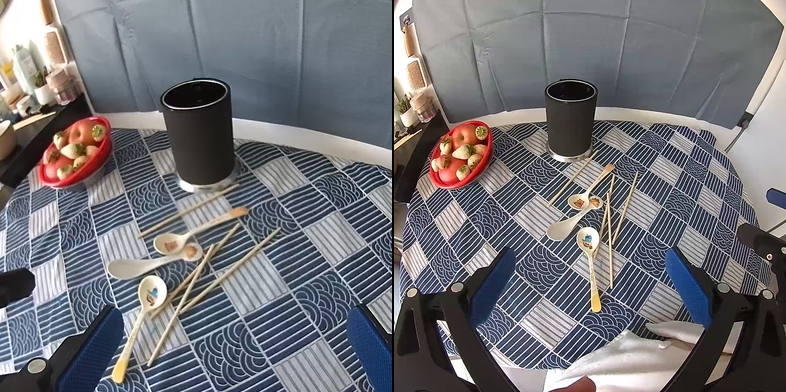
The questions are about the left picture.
Could you tell me whether the holder at (200, 135) would fit into a gap 25 centimetres wide? (Y/N)
Answer:
Y
